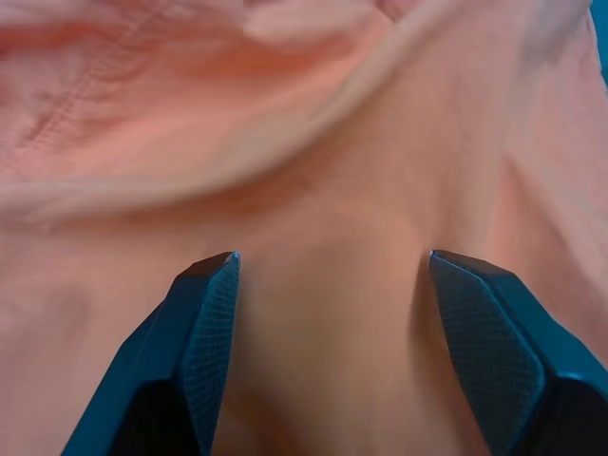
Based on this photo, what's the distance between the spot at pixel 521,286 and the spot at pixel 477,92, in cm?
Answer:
Roughly 6.9 centimeters.
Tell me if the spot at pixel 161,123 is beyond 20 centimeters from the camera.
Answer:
nope
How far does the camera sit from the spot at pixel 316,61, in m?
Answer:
The spot at pixel 316,61 sits about 0.118 meters away.
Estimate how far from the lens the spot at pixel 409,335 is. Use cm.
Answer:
9.8 centimeters from the camera.
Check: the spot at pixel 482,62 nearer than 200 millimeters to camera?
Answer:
yep
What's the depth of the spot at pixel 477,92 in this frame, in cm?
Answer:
The depth is 11.5 centimeters.
